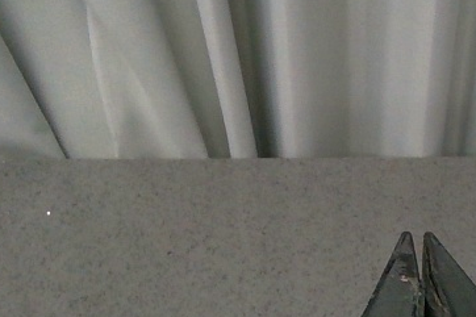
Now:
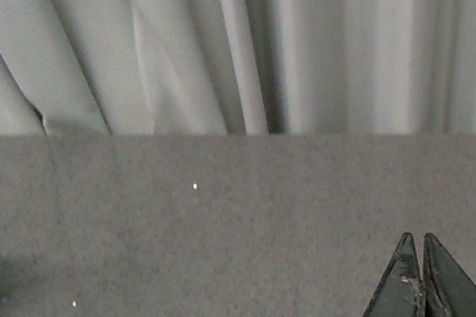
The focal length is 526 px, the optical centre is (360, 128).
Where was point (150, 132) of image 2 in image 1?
[114, 155]
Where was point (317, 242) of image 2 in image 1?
[322, 312]
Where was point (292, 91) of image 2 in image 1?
[286, 108]
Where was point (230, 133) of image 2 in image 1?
[212, 157]
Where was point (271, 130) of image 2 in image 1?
[261, 154]
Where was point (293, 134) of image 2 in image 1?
[287, 158]
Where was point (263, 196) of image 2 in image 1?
[253, 245]
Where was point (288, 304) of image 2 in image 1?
out of view
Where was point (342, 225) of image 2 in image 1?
[352, 286]
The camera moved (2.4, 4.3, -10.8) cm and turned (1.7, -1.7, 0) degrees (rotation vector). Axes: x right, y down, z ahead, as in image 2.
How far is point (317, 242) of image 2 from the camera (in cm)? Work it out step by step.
Match in image 1: (322, 312)
Lens distortion: small
Without the rotation = (322, 312) rotated by (-1.7, 1.7, 0) degrees = (337, 329)
Disparity in y = 329 - 242 = 87 px
Pixels from centre = 329 - 128 = 201 px
Depth = (focal length * move down - pixels from centre * move ahead) / disparity = (526 * 4.3 - 201 * (-10.8)) / 87 = (2261.8 - (-2170.8)) / 87 = 4432.6 / 87 = 50.9 cm
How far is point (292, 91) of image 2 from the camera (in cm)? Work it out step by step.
Match in image 1: (286, 108)
Lens distortion: small
Without the rotation = (286, 108) rotated by (-1.7, 1.7, 0) degrees = (302, 124)
Disparity in y = 124 - 91 = 33 px
Pixels from centre = 124 - 128 = -4 px
Depth = (focal length * move down - pixels from centre * move ahead) / disparity = (526 * 4.3 - (-4) * (-10.8)) / 33 = (2261.8 - 43.2) / 33 = 2218.6 / 33 = 67.2 cm
